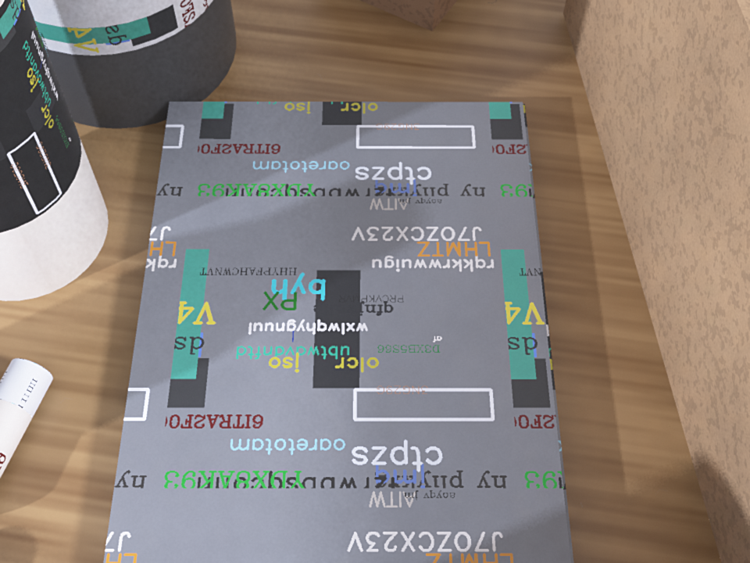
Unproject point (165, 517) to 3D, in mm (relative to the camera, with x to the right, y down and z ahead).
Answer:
(-63, 70, 296)

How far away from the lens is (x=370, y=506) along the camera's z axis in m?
0.298

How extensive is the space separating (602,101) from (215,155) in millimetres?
148

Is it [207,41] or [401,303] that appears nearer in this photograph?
[401,303]

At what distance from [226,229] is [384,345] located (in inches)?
2.85

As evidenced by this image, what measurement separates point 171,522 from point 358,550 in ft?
0.185

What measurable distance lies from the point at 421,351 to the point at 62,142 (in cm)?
13.2

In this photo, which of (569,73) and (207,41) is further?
(569,73)

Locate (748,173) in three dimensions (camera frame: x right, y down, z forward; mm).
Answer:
(97, -28, 259)

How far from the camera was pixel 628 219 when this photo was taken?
360 mm

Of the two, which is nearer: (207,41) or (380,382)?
(380,382)

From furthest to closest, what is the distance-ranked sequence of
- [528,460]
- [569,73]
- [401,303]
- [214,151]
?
[569,73] → [214,151] → [401,303] → [528,460]

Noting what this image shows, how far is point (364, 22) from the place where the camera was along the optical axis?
42.0 cm

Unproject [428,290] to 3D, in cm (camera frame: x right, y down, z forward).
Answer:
(1.8, 0.3, 33.8)

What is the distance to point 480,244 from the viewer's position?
0.348 m

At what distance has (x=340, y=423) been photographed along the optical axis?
1.025 feet

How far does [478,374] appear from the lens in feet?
1.055

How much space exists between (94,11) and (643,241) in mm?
205

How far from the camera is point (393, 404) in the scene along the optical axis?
1.036 feet

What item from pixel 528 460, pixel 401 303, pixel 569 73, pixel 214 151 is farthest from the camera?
pixel 569 73

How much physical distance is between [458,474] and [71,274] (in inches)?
6.02

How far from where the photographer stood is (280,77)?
40.4cm

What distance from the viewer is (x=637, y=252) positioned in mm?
353
